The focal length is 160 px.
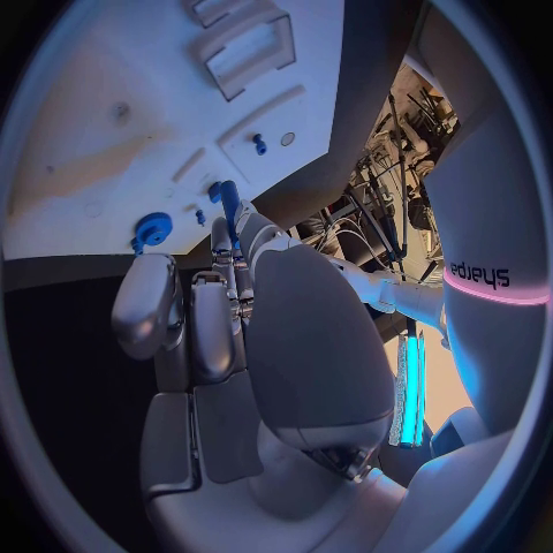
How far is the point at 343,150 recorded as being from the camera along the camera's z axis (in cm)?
28.7

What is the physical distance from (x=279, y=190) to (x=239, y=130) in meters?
0.205

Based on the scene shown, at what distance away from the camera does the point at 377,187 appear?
60.3cm

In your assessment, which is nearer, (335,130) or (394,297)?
(335,130)

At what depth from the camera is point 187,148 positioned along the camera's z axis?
0.131 meters

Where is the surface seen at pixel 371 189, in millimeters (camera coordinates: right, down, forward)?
(547, -381, 702)

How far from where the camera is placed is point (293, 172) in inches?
11.33

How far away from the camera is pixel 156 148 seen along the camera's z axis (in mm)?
107

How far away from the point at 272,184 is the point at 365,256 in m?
1.346

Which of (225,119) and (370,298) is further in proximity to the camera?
(370,298)

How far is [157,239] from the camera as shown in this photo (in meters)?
0.205

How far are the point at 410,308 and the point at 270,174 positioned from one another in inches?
20.19

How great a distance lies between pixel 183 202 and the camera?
201mm

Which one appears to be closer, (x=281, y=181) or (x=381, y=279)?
(x=281, y=181)

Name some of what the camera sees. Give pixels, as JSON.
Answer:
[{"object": "blue peg", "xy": [228, 204]}]

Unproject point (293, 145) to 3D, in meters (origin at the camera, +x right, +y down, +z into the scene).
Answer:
(0.033, -0.162, 0.207)

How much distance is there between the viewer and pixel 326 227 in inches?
53.93

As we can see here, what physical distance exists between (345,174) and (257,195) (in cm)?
31.1
